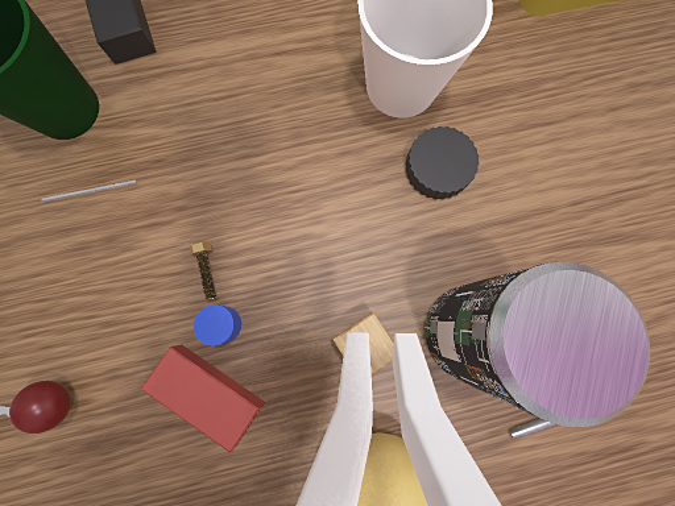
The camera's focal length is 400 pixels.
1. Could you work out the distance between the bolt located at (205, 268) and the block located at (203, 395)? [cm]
8
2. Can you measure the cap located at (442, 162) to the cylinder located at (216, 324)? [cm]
19
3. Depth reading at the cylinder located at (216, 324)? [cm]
26
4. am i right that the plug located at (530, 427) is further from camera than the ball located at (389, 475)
Yes.
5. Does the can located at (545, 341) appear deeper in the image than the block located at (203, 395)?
No.
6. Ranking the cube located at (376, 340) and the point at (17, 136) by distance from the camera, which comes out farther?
point at (17, 136)
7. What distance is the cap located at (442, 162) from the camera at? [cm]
28
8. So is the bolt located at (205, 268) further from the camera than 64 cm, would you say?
No.
